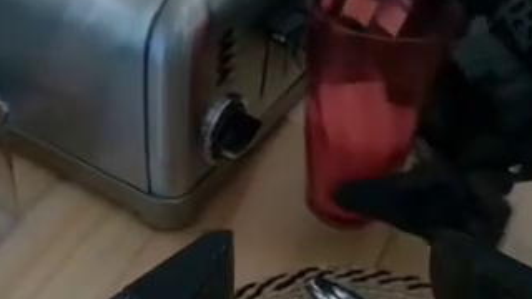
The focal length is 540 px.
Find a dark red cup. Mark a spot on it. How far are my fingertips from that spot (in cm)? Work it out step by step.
Where the fingertips would meet: at (342, 258), depth ≈ 11.0 cm
Dark red cup: at (371, 93), depth ≈ 31.6 cm
Forward = object depth - fingertip depth = 31.6 - 11.0 = 20.6 cm
Right of the fingertips ≈ 3.6 cm
Down from the fingertips ≈ -6.0 cm
Distance = sqrt(forward^2 + right^2 + down^2) = sqrt(20.6^2 + 3.6^2 + (-6.0)^2) = 21.8 cm
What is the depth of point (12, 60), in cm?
38.3
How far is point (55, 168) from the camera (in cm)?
44.0
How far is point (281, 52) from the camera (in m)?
0.445
